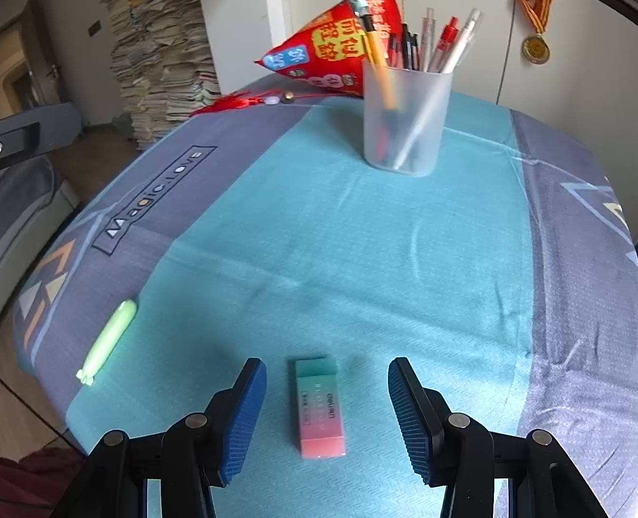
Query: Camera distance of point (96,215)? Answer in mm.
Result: The depth is 246 millimetres.
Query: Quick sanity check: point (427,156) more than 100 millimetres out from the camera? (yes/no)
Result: yes
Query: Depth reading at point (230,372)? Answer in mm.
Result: Around 144 millimetres.
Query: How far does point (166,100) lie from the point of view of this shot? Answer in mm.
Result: It's roughly 1063 millimetres from the lens.
